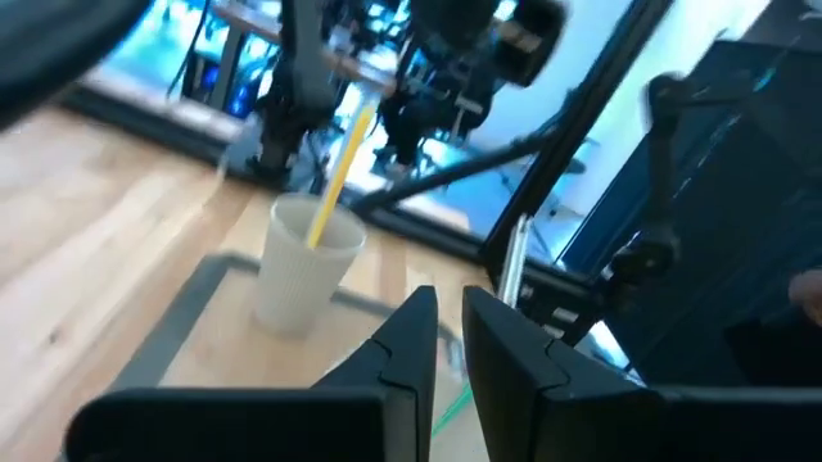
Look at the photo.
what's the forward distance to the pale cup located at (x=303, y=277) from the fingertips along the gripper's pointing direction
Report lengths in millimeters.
223 mm
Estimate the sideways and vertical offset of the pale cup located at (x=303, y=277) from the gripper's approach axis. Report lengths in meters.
Left: 0.104 m; down: 0.099 m
